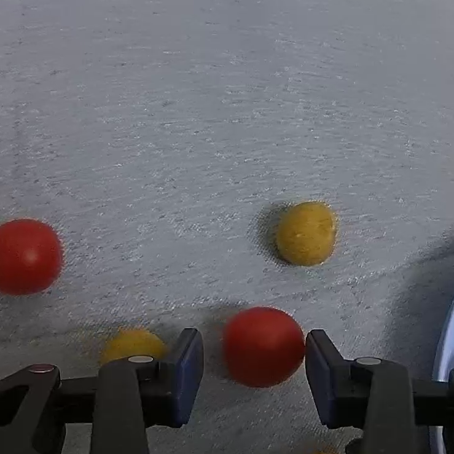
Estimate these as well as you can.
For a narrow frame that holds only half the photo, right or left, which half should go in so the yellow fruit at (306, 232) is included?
right

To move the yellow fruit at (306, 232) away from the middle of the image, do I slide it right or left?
right

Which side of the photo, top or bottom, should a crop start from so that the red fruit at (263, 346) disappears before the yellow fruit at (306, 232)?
bottom

